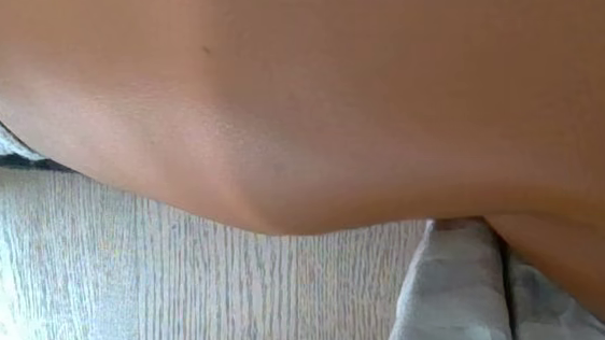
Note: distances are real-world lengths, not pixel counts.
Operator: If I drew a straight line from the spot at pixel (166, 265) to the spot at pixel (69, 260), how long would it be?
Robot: 9.6 centimetres
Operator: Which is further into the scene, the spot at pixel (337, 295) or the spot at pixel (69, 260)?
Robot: the spot at pixel (69, 260)
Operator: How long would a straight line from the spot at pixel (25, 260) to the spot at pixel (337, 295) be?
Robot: 27.2 centimetres
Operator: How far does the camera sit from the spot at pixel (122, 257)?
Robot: 44.7 centimetres
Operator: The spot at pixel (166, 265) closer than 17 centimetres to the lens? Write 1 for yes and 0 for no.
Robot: 0
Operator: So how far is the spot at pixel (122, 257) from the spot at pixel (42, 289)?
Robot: 9.6 centimetres
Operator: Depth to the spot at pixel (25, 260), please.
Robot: 51.8 centimetres
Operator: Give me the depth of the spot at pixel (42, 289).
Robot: 50.8 centimetres
